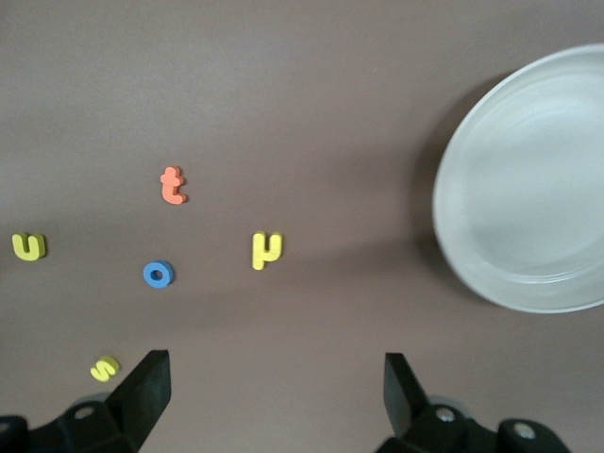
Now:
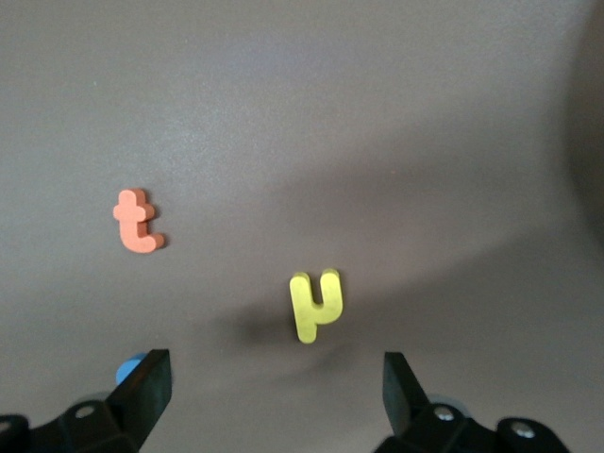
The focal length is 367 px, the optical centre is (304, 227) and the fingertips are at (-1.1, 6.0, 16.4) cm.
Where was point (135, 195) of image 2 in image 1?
[175, 170]
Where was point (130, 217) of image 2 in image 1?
[170, 182]
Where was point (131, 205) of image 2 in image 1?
[172, 175]
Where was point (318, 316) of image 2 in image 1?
[265, 256]
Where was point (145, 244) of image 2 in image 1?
[176, 199]
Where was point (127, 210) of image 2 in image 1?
[169, 178]
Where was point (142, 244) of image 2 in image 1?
[174, 199]
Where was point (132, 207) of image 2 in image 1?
[172, 177]
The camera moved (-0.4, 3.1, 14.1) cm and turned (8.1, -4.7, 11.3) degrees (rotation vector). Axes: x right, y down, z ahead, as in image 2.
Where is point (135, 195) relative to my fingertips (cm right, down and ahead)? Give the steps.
In image 1: (175, 170)
Lens distortion: small
Without the rotation = (175, 170) rotated by (-8.1, 4.7, -11.3) degrees = (205, 245)
Shift in x = 205 - 135 = 70 px
Pixels from centre = 205 - 304 = -99 px
Depth = (focal length · move right - pixels from centre · move ahead) / shift = (367 · (-0.4) - (-99) · 14.1) / 70 = (-146.8 - (-1395.9)) / 70 = 1249.1 / 70 = 17.8 cm
Right of the camera = (x - centre x) · depth / focal length = (135 - 304) · 17.8 / 367 = -8.2 cm
Down from the camera = (y - centre y) · depth / focal length = (195 - 227) · 17.8 / 367 = -1.6 cm
Offset = (right, down, depth) - fingertips = (-8.2, -1.6, 17.8) - (-1.1, 6.0, 16.4) = (-7.1, -7.6, 1.4) cm
Between the fingers? no
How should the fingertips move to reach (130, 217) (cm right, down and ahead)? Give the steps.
In image 1: (170, 182)
Lens distortion: small
Without the rotation = (170, 182) rotated by (-8.1, 4.7, -11.3) degrees = (202, 258)
Shift in x = 202 - 130 = 72 px
Pixels from centre = 202 - 304 = -102 px
Depth = (focal length · move right - pixels from centre · move ahead) / shift = (367 · (-0.4) - (-102) · 14.1) / 72 = (-146.8 - (-1438.2)) / 72 = 1291.4 / 72 = 17.9 cm
Right of the camera = (x - centre x) · depth / focal length = (130 - 304) · 17.9 / 367 = -8.5 cm
Down from the camera = (y - centre y) · depth / focal length = (217 - 227) · 17.9 / 367 = -0.5 cm
Offset = (right, down, depth) - fingertips = (-8.5, -0.5, 17.9) - (-1.1, 6.0, 16.4) = (-7.4, -6.5, 1.5) cm
Between the fingers? no
